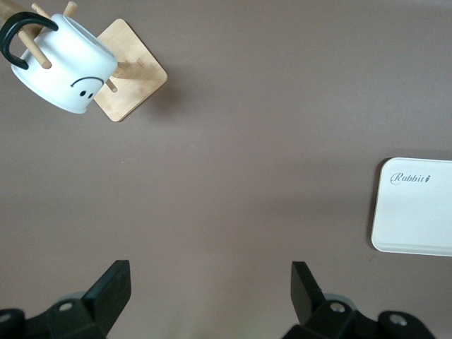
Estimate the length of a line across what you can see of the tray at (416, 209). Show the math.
Real span ~ 22.4 cm
Opposite edges: (410, 254), (417, 158)
Span in pixels = sqrt((417 - 410)**2 + (254 - 158)**2) = 96 px
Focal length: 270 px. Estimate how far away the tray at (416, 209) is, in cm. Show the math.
Depth = focal length * real span / span in pixels = 270 * 22.4 / 96 = 63.0 cm
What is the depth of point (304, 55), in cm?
58.3
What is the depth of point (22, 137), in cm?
62.6
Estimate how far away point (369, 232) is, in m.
0.63
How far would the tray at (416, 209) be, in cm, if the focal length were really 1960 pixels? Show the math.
Depth = focal length * real span / span in pixels = 1960 * 22.4 / 96 = 457.3 cm
